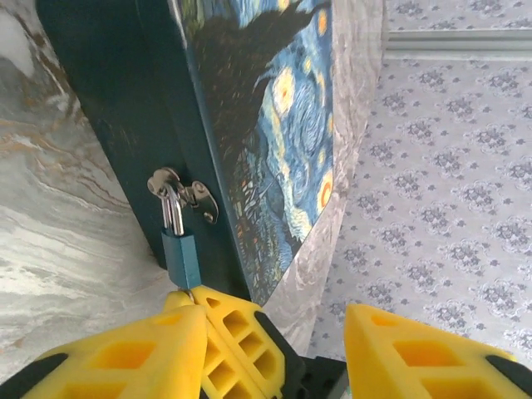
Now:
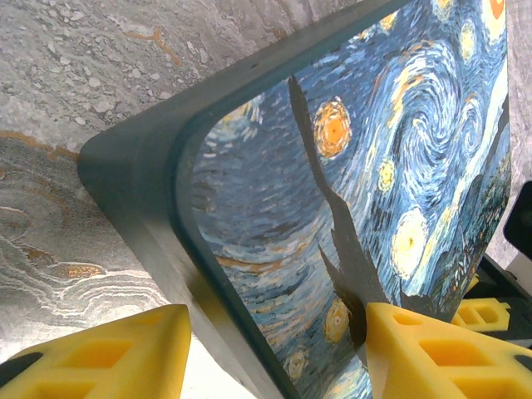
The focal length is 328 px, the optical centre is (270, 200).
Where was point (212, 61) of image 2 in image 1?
out of view
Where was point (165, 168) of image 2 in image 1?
moved
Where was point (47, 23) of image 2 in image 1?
out of view
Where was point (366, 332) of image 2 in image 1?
on the gripper
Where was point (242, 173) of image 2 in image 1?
out of view
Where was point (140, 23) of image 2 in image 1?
out of view
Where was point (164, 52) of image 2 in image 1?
out of view
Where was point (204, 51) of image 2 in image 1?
out of view
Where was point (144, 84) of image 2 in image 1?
out of view
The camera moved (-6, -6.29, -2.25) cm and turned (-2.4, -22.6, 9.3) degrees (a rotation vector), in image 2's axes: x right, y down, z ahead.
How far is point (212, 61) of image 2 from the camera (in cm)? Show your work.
In image 1: out of view, so can't triangulate
Depth by eye: about 13.4 cm
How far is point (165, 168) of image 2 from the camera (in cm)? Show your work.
In image 1: it moved, so can't triangulate
Depth by eye: about 5.1 cm
